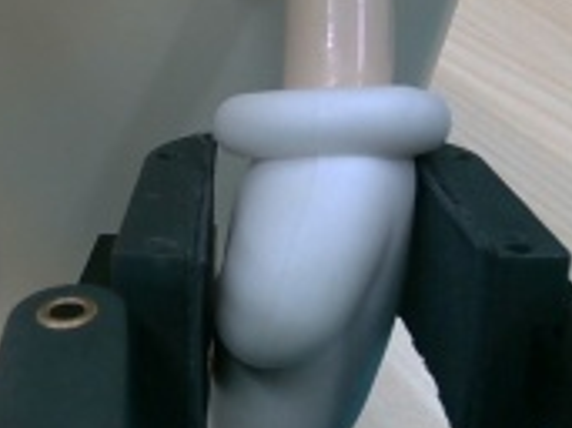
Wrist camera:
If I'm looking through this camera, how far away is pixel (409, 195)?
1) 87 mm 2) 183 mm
1) 87 mm
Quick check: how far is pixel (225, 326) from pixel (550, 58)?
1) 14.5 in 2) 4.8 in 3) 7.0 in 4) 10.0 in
1) 14.5 in
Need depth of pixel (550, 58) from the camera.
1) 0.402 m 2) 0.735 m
1) 0.402 m
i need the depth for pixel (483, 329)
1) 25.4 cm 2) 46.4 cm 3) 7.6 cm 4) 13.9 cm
3) 7.6 cm
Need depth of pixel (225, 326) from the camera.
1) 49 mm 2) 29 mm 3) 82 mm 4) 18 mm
3) 82 mm
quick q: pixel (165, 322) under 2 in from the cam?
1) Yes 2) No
2) No
